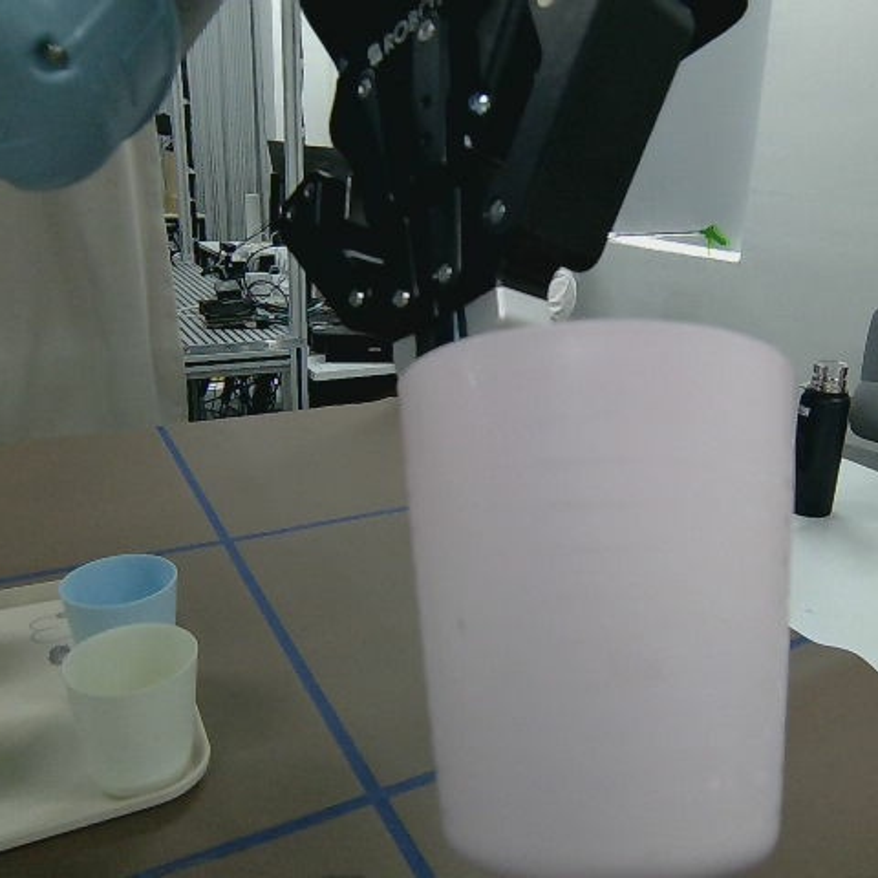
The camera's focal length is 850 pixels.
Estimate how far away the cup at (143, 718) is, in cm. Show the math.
Physical size ~ 10.1 cm
Endpoints: (121, 628), (161, 788)
Size in pixels = sqrt((161 - 121)**2 + (788 - 628)**2) = 165 px
Depth = focal length * physical size / size in pixels = 850 * 10.1 / 165 = 52.0 cm
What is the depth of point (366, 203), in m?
0.257
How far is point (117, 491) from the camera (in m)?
0.953
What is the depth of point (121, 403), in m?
1.671
